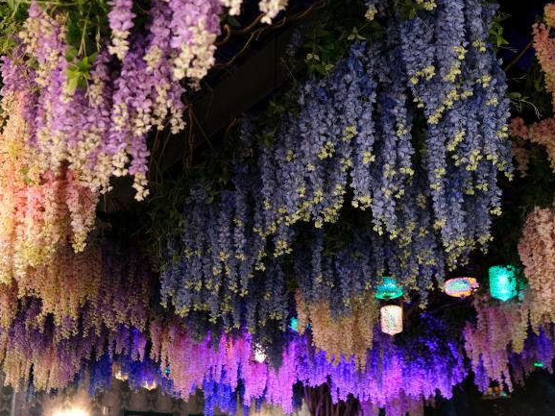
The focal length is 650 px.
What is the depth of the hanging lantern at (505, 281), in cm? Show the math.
Edge pixels: (503, 265), (503, 301)
Real size ~ 32.6 cm
Size in pixels = 301 - 265 = 36 px
Depth = focal length * real size / size in pixels = 650 * 32.6 / 36 = 588.6 cm
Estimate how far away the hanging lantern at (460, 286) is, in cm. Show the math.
Edge pixels: (442, 286), (478, 286)
Real size ~ 34.2 cm
Size in pixels = 478 - 442 = 36 px
Depth = focal length * real size / size in pixels = 650 * 34.2 / 36 = 617.5 cm
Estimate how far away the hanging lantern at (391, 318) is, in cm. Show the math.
Edge pixels: (391, 304), (391, 336)
Real size ~ 33.3 cm
Size in pixels = 336 - 304 = 32 px
Depth = focal length * real size / size in pixels = 650 * 33.3 / 32 = 676.4 cm
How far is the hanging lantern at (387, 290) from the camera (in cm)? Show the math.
Edge pixels: (375, 288), (403, 288)
Real size ~ 25.7 cm
Size in pixels = 403 - 375 = 28 px
Depth = focal length * real size / size in pixels = 650 * 25.7 / 28 = 596.6 cm
